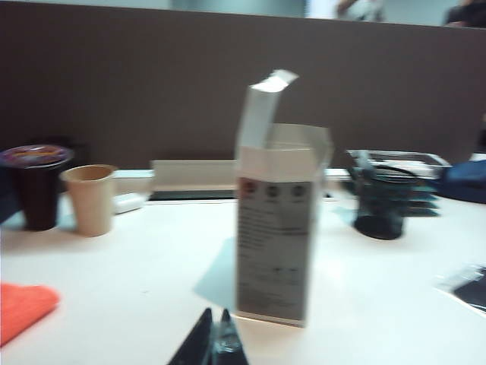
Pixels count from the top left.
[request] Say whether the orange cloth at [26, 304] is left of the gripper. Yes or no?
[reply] yes
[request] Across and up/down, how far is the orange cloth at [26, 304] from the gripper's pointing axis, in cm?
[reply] left 22.3 centimetres; down 20.2 centimetres
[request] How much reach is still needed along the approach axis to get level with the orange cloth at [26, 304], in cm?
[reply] 18.4 centimetres
